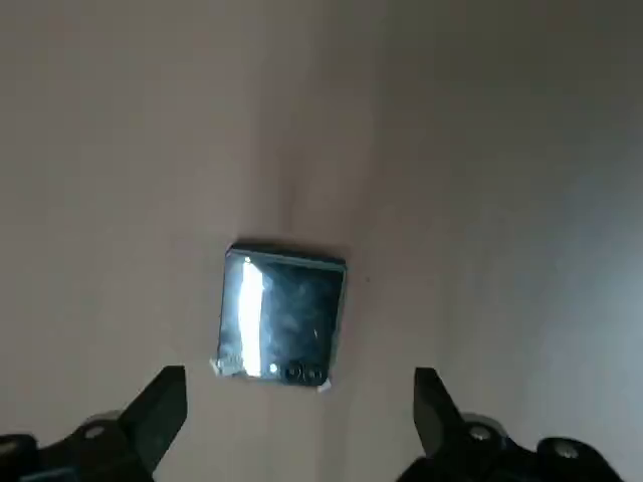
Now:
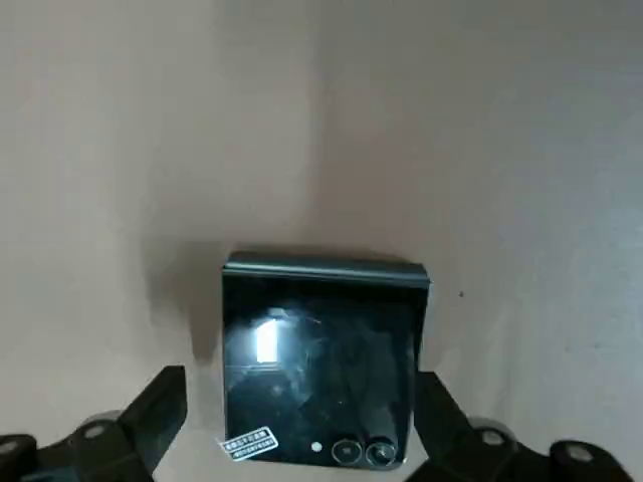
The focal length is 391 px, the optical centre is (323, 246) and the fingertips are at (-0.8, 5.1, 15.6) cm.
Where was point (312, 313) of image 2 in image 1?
[278, 285]
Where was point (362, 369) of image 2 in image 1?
[305, 320]
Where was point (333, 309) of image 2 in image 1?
[290, 283]
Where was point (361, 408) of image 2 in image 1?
[303, 344]
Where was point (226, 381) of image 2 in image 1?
[221, 324]
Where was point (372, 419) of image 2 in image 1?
[309, 351]
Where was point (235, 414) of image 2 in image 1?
[225, 344]
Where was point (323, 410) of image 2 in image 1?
[279, 345]
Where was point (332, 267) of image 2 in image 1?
[291, 257]
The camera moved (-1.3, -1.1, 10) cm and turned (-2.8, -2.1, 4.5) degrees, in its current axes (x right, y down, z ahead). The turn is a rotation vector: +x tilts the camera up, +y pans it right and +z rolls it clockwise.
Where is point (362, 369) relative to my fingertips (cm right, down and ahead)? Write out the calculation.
Match in image 1: (305, 320)
Lens distortion: small
Without the rotation = (305, 320) rotated by (2.8, 2.1, -4.5) degrees = (324, 301)
Disparity in y = 301 - 369 = -68 px
Pixels from centre = 301 - 246 = 55 px
Depth = (focal length * move down - pixels from centre * move ahead) / disparity = (391 * (-1.1) - 55 * 10) / (-68) = (-430.1 - 550) / (-68) = -980.1 / (-68) = 14.4 cm
Right of the camera = (x - centre x) * depth / focal length = (362 - 323) * 14.4 / 391 = 1.4 cm
Down from the camera = (y - centre y) * depth / focal length = (369 - 246) * 14.4 / 391 = 4.5 cm
Offset = (right, down, depth) - fingertips = (1.4, 4.5, 14.4) - (-0.8, 5.1, 15.6) = (2.2, -0.6, -1.2) cm
Between the fingers? maybe
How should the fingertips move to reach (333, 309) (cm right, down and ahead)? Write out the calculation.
Match in image 1: (290, 283)
Lens distortion: small
Without the rotation = (290, 283) rotated by (2.8, 2.1, -4.5) degrees = (307, 266)
Disparity in y = 266 - 309 = -43 px
Pixels from centre = 266 - 246 = 20 px
Depth = (focal length * move down - pixels from centre * move ahead) / disparity = (391 * (-1.1) - 20 * 10) / (-43) = (-430.1 - 200) / (-43) = -630.1 / (-43) = 14.7 cm
Right of the camera = (x - centre x) * depth / focal length = (333 - 323) * 14.7 / 391 = 0.4 cm
Down from the camera = (y - centre y) * depth / focal length = (309 - 246) * 14.7 / 391 = 2.4 cm
Offset = (right, down, depth) - fingertips = (0.4, 2.4, 14.7) - (-0.8, 5.1, 15.6) = (1.2, -2.7, -0.9) cm
Between the fingers? no
